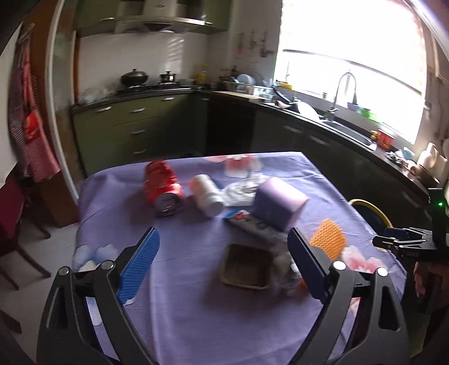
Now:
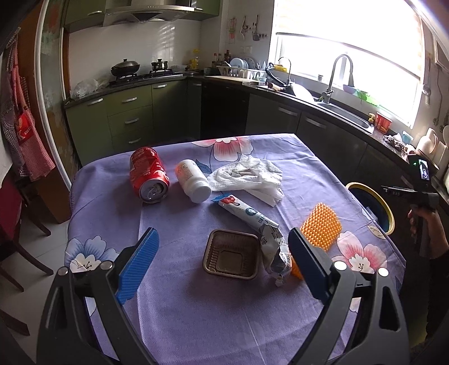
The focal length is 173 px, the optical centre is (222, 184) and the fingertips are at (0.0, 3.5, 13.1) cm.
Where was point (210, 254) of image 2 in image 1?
[225, 266]
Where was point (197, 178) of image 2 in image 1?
[212, 193]
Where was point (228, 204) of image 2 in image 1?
[241, 219]
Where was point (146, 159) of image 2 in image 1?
[160, 172]
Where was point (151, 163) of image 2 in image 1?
[166, 177]
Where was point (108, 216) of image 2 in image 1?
[120, 224]
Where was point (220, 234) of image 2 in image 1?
[235, 247]
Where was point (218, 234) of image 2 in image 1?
[233, 247]
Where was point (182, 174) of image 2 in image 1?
[196, 189]
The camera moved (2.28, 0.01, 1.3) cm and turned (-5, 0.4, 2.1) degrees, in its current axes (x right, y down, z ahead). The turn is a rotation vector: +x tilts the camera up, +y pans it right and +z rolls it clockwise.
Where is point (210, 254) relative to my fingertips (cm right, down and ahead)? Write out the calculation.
In image 1: (225, 266)
Lens distortion: too large to triangulate
Depth: about 21.8 cm
Right of the camera: about -1.7 cm
Down from the camera: about 9.5 cm
From the fingertips = (right, down, depth) - fingertips = (-1.7, 9.5, 21.8) - (0.0, 3.5, 13.1) = (-1.7, 6.0, 8.7) cm
Would the fingertips close on that exact spot? no
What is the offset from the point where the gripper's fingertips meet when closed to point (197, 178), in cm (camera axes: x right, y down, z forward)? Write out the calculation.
In image 1: (212, 193)
Lens distortion: small
Corrected for the turn = (212, 193) rotated by (5, -0.4, -2.1) degrees = (211, 178)
Parallax in x = 211 - 197 = 14 px
Pixels from centre = 211 - 222 = -11 px
Depth = (focal length * move right - pixels from centre * move ahead) / parallax = (173 * 2.28 - (-11) * 1.3) / 14 = (394.44 - (-14.3)) / 14 = 408.74 / 14 = 29.2 cm
Right of the camera = (x - centre x) * depth / focal length = (197 - 222) * 29.2 / 173 = -4.2 cm
Down from the camera = (y - centre y) * depth / focal length = (178 - 184) * 29.2 / 173 = -1.0 cm
From the fingertips = (right, down, depth) - fingertips = (-4.2, -1.0, 29.2) - (0.0, 3.5, 13.1) = (-4.2, -4.5, 16.1) cm
Would the fingertips close on that exact spot? no
